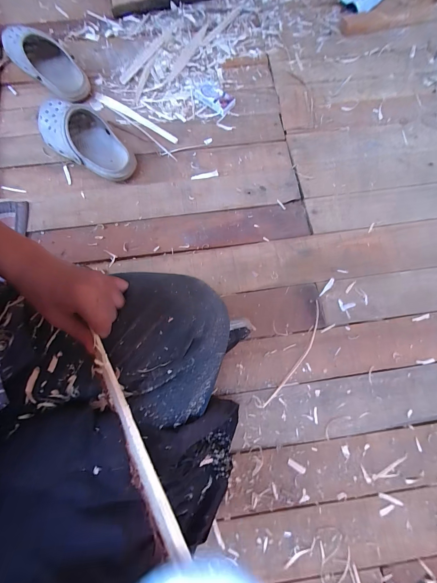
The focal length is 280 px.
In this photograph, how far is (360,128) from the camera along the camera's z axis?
67.7cm

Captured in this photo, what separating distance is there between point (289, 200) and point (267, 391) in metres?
0.412

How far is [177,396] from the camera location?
0.334m

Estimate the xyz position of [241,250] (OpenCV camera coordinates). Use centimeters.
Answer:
(4.9, -9.0, 59.3)

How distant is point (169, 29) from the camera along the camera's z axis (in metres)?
0.747

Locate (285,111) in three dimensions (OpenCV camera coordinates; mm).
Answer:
(170, -458, 680)

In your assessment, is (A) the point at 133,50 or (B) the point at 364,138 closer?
(B) the point at 364,138

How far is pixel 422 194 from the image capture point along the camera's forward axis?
624 mm

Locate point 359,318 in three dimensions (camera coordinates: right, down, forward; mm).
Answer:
(279, 51, 554)

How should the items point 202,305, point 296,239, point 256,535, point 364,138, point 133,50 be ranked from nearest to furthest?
point 202,305, point 256,535, point 296,239, point 364,138, point 133,50

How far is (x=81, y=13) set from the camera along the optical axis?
770 mm

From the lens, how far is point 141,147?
65.0cm

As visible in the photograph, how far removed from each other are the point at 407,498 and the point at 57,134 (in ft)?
3.164

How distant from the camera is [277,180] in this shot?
0.631m

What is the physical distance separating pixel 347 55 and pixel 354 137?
0.274 metres

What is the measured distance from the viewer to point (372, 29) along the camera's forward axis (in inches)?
28.93

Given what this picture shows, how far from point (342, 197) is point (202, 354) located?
0.509 m

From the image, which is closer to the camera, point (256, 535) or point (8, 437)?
point (8, 437)

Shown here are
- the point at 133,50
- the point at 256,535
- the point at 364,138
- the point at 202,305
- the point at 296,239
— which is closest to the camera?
the point at 202,305

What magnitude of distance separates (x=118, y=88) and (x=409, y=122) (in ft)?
2.457

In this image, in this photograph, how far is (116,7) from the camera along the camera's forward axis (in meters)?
0.765

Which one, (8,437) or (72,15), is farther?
(72,15)

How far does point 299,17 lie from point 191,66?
14.33 inches
